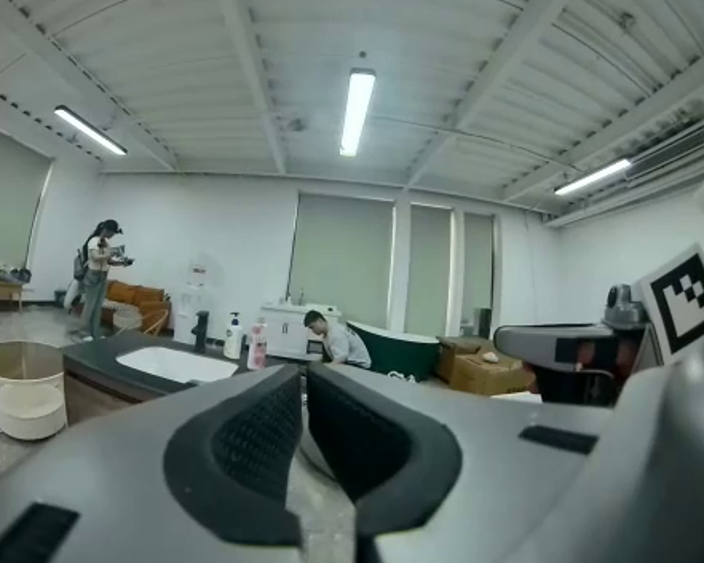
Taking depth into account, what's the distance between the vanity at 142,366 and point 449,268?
~390.6 centimeters

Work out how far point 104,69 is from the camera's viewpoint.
Maybe 89.6 centimeters.

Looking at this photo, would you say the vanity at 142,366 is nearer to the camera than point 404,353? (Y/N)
Y.

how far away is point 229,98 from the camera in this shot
That's 171.4 centimeters.

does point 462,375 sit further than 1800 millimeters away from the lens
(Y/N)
Y.

